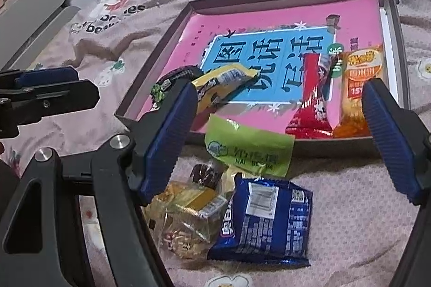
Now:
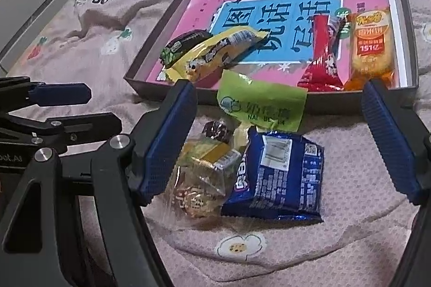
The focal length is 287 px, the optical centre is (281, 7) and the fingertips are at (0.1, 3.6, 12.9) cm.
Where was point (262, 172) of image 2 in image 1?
[247, 221]
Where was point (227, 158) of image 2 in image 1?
[212, 205]
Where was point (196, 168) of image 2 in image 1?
[182, 215]
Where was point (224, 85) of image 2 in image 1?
[211, 129]
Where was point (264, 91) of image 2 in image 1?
[251, 138]
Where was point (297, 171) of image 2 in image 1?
[283, 218]
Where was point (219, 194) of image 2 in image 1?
[205, 240]
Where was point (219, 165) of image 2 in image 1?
[204, 213]
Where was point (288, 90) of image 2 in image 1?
[275, 137]
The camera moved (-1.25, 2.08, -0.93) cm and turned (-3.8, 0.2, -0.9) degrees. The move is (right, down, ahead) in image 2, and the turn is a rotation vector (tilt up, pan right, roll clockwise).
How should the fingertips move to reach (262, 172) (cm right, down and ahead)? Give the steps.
Match in image 1: (247, 221)
Lens distortion: too large to triangulate
Depth by eye ≈ 16.9 cm
Right of the camera ≈ -1.3 cm
Down from the camera ≈ 11.0 cm
From the fingertips = (right, down, depth) - fingertips = (-1.3, 11.0, 16.9) - (0.1, 3.6, 12.9) = (-1.4, 7.4, 4.0) cm
Between the fingers? no
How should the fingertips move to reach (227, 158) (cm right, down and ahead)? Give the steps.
Match in image 1: (212, 205)
Lens distortion: too large to triangulate
Depth by eye ≈ 17.8 cm
Right of the camera ≈ -3.8 cm
Down from the camera ≈ 10.5 cm
From the fingertips = (right, down, depth) - fingertips = (-3.8, 10.5, 17.8) - (0.1, 3.6, 12.9) = (-3.9, 6.9, 4.9) cm
Between the fingers? no
